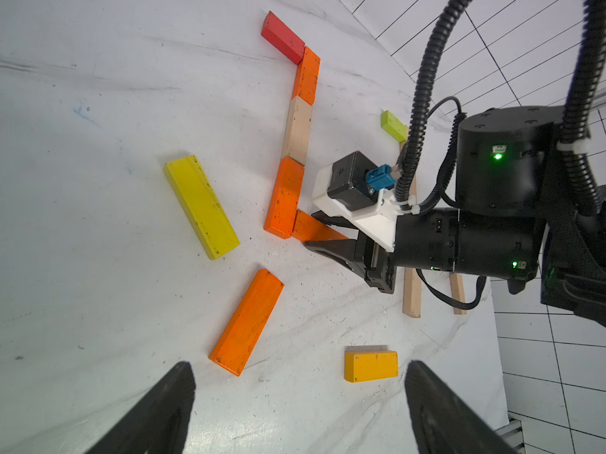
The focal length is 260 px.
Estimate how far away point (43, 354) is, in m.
0.16
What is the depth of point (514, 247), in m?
0.20
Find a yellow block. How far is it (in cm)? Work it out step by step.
Position in the image: (183, 171)
Endpoints: (186, 213), (216, 197)
Size in pixels = sqrt((216 - 186)**2 + (213 - 197)**2) = 34 px
True size ~ 3.0 cm
Depth = focal length * true size / size in pixels = 260 * 3.0 / 34 = 22.9 cm
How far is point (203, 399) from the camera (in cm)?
21.3
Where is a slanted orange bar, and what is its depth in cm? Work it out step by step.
Position in the image: (234, 347)
Endpoints: (234, 312), (263, 329)
Size in pixels = sqrt((263 - 234)**2 + (329 - 312)**2) = 34 px
True size ~ 3.1 cm
Depth = focal length * true size / size in pixels = 260 * 3.1 / 34 = 23.7 cm
